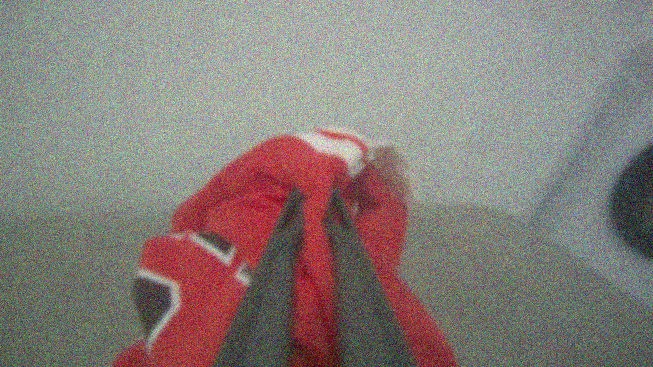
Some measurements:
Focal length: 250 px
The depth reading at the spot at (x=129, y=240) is 328 millimetres.
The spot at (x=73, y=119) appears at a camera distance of 424 millimetres.
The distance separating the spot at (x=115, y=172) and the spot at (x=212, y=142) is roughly 198 millimetres.
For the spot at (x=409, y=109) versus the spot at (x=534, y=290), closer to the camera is the spot at (x=534, y=290).
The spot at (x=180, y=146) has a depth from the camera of 490 millimetres.
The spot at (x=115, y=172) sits 480 millimetres from the camera.
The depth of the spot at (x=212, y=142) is 503 millimetres.
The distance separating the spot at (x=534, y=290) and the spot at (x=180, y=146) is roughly 662 millimetres.
